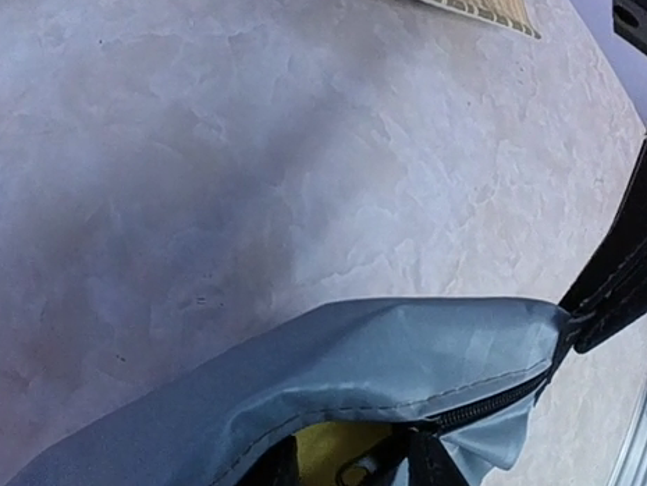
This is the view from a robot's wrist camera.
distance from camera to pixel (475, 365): 4.0 inches
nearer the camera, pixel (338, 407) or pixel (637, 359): pixel (338, 407)
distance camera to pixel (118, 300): 6.5 inches
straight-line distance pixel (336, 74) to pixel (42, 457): 8.1 inches
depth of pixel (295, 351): 3.9 inches
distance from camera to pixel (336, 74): 9.1 inches
